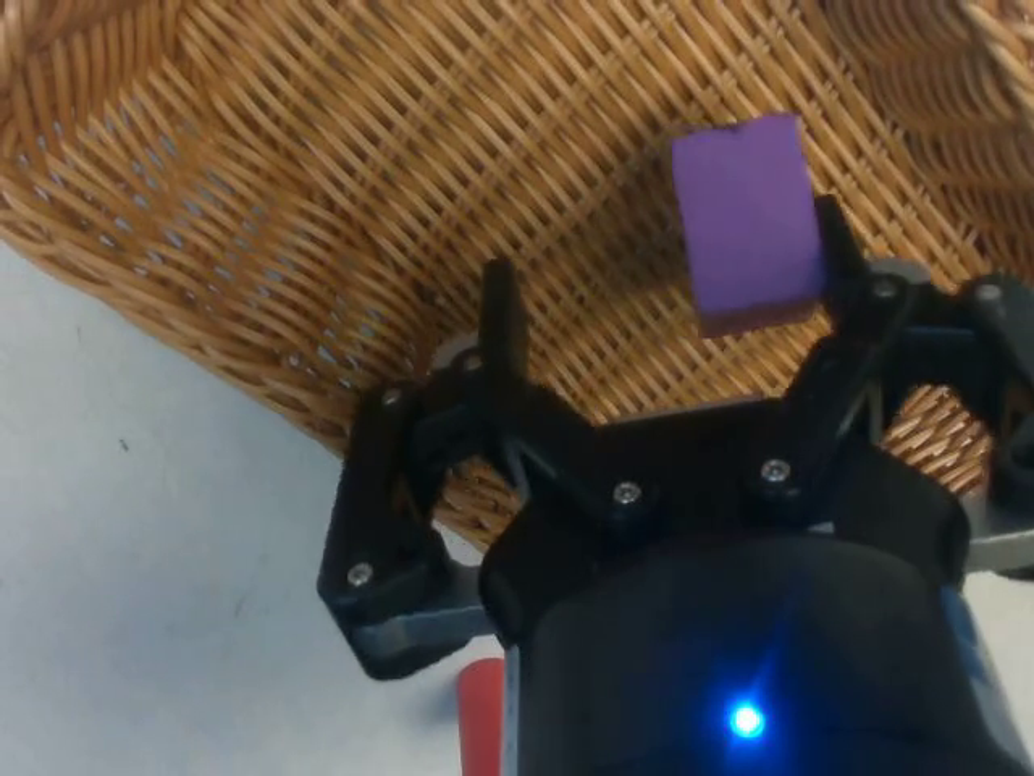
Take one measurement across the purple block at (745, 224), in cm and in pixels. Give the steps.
Physical span ~ 2.5 cm
Opposite edges: (685, 235), (815, 212)
Span in the image = sqrt((815 - 685)**2 + (235 - 212)**2) = 132 px
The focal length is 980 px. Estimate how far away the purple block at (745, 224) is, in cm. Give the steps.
Depth = focal length * physical span / span in the image = 980 * 2.5 / 132 = 18.6 cm
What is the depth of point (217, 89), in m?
0.242
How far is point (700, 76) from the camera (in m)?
0.255
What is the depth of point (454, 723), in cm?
42.6
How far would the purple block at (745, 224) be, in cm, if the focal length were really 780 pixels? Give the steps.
Depth = focal length * physical span / span in the image = 780 * 2.5 / 132 = 14.8 cm
